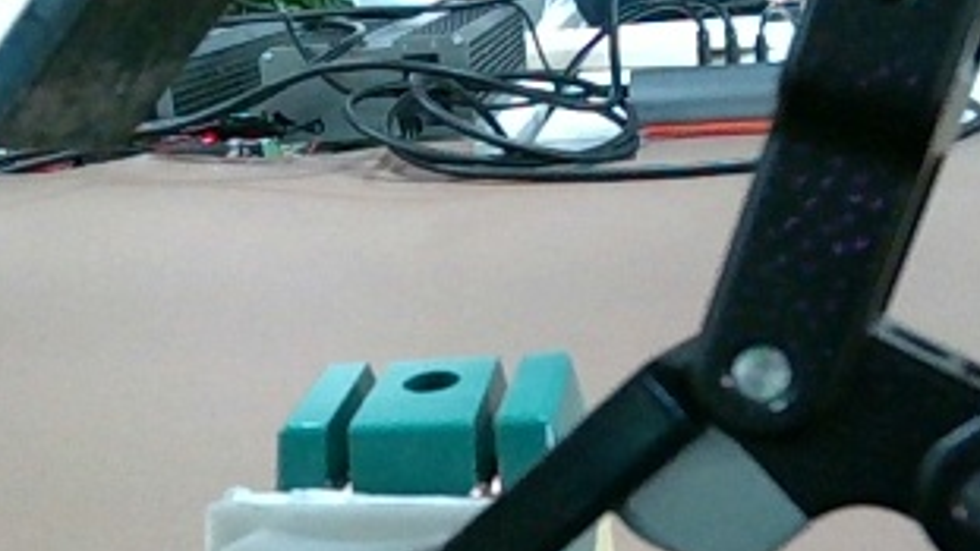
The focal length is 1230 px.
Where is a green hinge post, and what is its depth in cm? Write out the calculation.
Location: (430, 423)
Edge pixels: (348, 426), (493, 426)
Span in pixels = 493 − 348 = 145 px
Actual span ≈ 2.0 cm
Depth = focal length × actual span ÷ span in pixels = 1230 × 2.0 ÷ 145 = 17.0 cm
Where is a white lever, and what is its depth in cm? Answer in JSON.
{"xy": [319, 539], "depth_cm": 14.1}
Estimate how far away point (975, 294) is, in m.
0.34
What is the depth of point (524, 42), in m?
0.84
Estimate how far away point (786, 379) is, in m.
0.11
